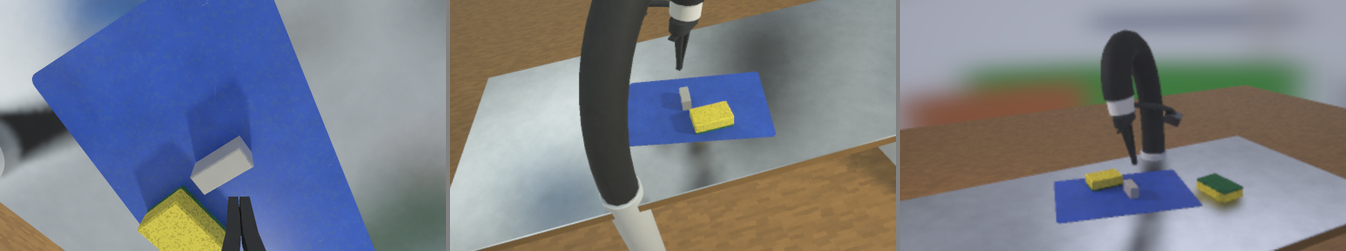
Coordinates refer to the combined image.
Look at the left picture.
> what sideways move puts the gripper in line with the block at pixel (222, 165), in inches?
0.4 in left.
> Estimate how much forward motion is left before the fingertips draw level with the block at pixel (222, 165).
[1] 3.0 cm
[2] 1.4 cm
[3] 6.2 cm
[3] 6.2 cm
